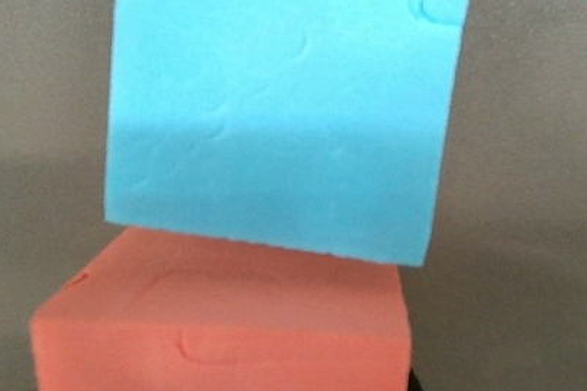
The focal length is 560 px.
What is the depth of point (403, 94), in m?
0.09
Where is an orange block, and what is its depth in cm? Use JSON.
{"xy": [223, 359], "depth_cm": 9.0}
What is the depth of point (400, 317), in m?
0.09
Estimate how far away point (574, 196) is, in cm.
15.1
